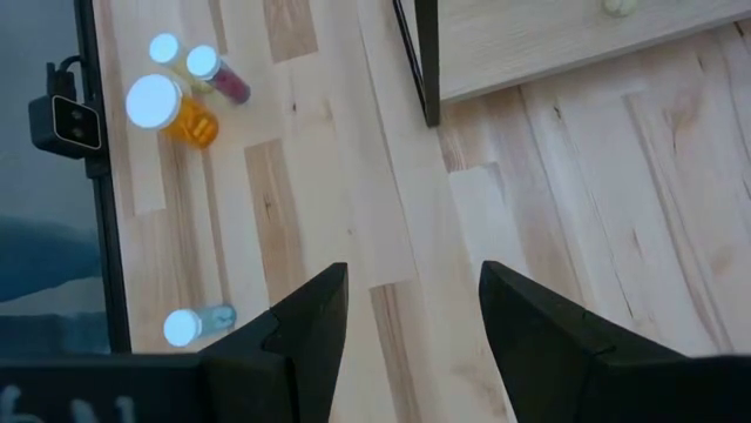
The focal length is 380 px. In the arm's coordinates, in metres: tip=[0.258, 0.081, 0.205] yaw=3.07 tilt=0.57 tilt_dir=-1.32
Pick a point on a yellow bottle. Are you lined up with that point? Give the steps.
Yellow bottle: pixel (168, 54)
Spot straight below the gripper: (445, 280)
Offset right in the image ≈ -0.218 m
Offset up in the image ≈ 0.180 m
Image right, in the arm's axes = (cos(yaw), sin(yaw)) = (cos(3.07), sin(3.07)) = (-0.997, 0.072)
Image up, in the arm's axes = (-sin(yaw), cos(yaw)) = (-0.072, -0.997)
Move = offset right × image right + offset up × image up = -0.218 × (-0.997, 0.072) + 0.180 × (-0.072, -0.997) = (0.204, -0.195) m
Target = tip + move = (0.258, 0.081) + (0.204, -0.195) = (0.462, -0.114) m
Distance to move = √(0.204² + (-0.195)²) = 0.282 m
Lined up (within 0.02 m)? 0.282 ≥ 0.02, so no
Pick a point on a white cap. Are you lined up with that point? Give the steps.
White cap: pixel (155, 94)
Spot straight below the gripper: (445, 280)
Offset right in the image ≈ -0.223 m
Offset up in the image ≈ 0.144 m
Image right, in the arm's axes = (cos(yaw), sin(yaw)) = (cos(3.07), sin(3.07)) = (-0.997, 0.072)
Image up, in the arm's axes = (-sin(yaw), cos(yaw)) = (-0.072, -0.997)
Move = offset right × image right + offset up × image up = -0.223 × (-0.997, 0.072) + 0.144 × (-0.072, -0.997) = (0.212, -0.160) m
Target = tip + move = (0.258, 0.081) + (0.212, -0.160) = (0.470, -0.079) m
Distance to move = √(0.212² + (-0.160)²) = 0.266 m
Lined up (within 0.02 m)? 0.266 ≥ 0.02, so no
